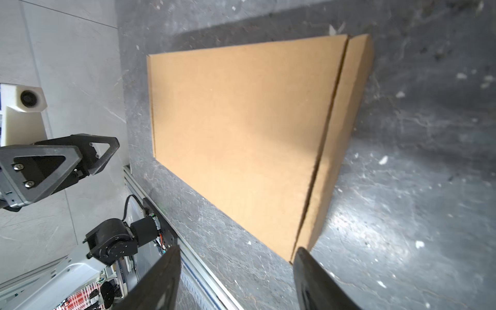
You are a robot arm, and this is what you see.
In the photo, the cardboard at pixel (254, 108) is found to the right of the gripper.
To line the gripper up with the cardboard in its own frame, it must move 5.5cm up.
